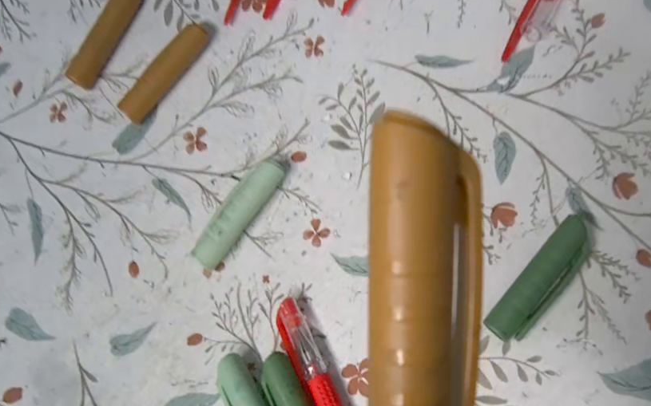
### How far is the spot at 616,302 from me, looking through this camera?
roughly 0.206 meters

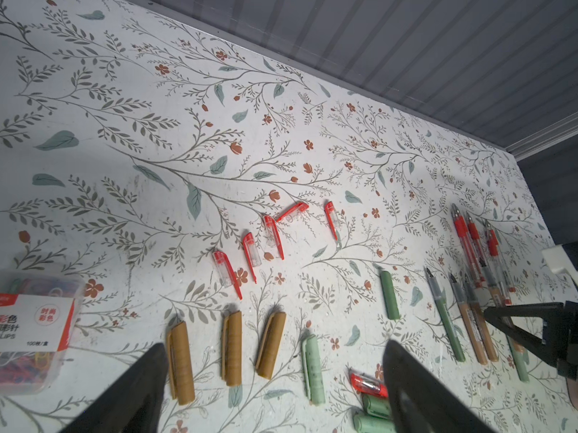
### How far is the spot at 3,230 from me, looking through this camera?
roughly 0.174 meters

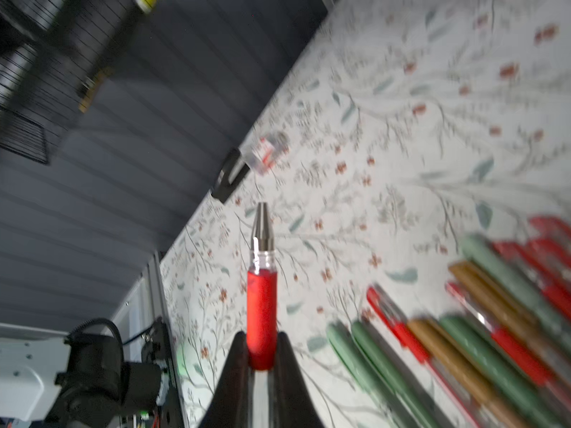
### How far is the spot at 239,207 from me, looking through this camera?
roughly 0.450 meters

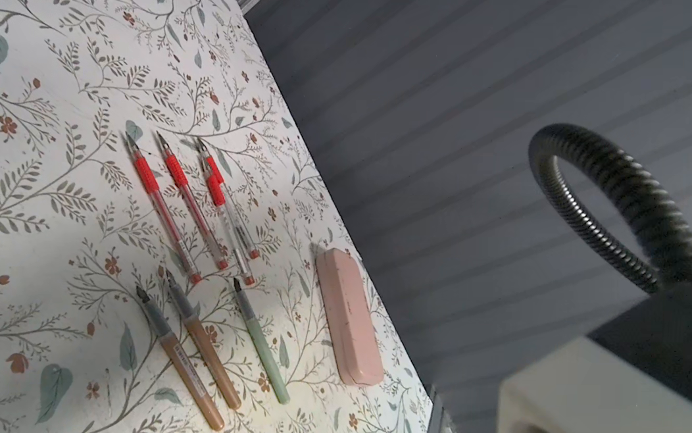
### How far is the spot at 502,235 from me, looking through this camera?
roughly 0.755 meters

